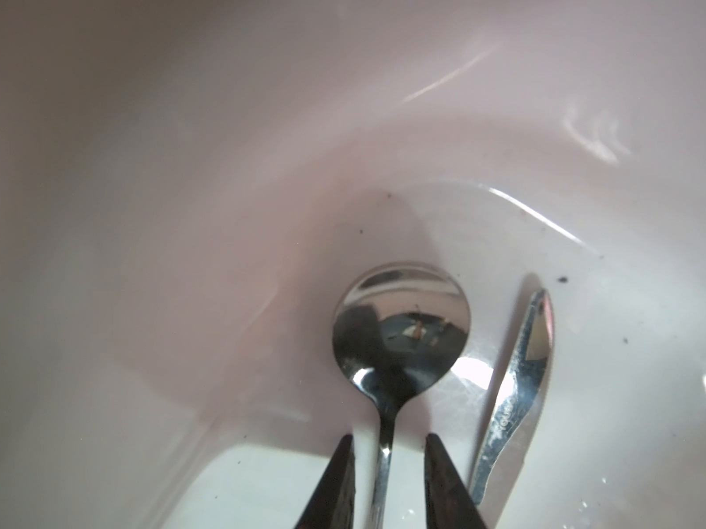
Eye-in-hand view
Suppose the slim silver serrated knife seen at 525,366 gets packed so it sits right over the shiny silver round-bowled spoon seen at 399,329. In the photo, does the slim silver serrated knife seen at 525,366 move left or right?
left
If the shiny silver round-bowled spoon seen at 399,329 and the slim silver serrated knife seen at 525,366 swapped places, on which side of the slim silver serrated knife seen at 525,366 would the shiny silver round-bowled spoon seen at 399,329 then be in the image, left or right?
right
